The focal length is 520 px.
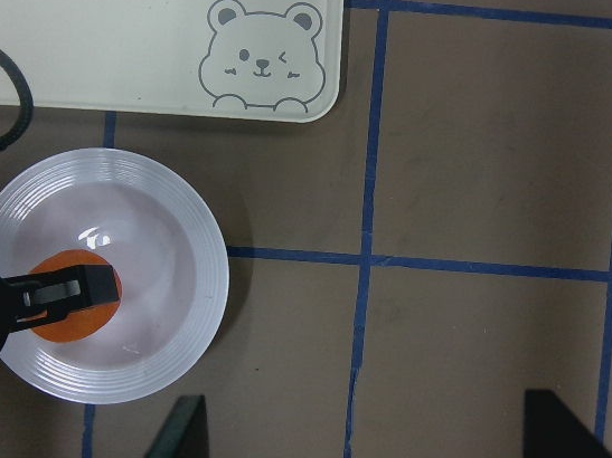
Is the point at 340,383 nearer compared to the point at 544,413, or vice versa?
the point at 544,413

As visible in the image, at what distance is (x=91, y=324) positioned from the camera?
0.43 metres

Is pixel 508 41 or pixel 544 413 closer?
pixel 544 413

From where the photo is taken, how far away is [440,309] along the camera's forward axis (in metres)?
0.48

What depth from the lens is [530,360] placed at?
1.591 ft

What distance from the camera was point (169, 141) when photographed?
48.0 cm

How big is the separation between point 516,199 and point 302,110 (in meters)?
0.22

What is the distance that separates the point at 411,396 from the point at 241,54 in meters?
0.36

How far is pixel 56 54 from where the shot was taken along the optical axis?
0.47 meters

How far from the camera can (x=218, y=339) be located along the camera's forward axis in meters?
0.49

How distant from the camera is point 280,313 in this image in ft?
1.60

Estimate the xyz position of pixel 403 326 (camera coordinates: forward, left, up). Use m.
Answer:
(0.485, -0.091, -0.092)

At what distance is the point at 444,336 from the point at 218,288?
0.21 m

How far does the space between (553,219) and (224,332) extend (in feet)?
1.07

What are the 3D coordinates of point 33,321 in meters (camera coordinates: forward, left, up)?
(0.340, 0.175, -0.059)

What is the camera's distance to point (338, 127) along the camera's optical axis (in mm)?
477

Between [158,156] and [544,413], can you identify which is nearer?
[544,413]

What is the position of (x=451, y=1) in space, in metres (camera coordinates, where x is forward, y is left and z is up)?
(0.469, -0.135, 0.212)

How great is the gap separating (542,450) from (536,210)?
385 mm

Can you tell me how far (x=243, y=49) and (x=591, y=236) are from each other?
0.37 metres

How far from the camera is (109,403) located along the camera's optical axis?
494mm
